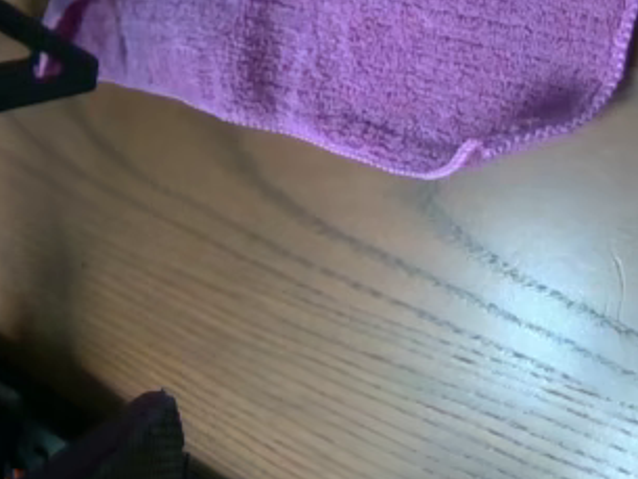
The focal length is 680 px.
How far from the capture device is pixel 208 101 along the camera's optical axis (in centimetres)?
27.2

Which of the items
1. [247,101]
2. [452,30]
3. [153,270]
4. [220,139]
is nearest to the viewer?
[452,30]

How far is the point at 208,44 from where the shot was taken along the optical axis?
0.264m

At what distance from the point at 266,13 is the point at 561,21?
115mm

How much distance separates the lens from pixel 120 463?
0.271ft

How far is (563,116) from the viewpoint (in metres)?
0.189

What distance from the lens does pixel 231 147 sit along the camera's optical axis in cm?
28.5

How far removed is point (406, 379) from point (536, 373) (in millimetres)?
52

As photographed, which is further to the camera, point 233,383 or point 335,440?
point 233,383

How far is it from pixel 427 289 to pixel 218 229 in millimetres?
104

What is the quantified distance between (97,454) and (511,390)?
16.9cm

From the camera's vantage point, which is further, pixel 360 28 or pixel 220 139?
pixel 220 139

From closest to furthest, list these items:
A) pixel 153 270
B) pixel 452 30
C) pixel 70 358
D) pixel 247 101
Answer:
pixel 452 30, pixel 247 101, pixel 153 270, pixel 70 358

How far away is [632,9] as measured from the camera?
173 mm

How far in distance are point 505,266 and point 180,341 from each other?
0.173 m

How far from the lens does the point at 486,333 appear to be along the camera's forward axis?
0.734 feet

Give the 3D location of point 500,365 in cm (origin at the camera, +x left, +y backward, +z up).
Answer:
(-6.1, -22.2, -4.2)

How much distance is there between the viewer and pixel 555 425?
0.214 metres

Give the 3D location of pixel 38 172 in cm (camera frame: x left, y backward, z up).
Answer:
(14.8, -38.3, 3.7)

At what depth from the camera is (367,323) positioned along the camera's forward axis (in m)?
0.256

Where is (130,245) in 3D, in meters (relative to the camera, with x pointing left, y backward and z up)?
(0.089, -0.342, -0.002)

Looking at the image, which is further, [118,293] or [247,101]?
[118,293]

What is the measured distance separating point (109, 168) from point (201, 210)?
67mm
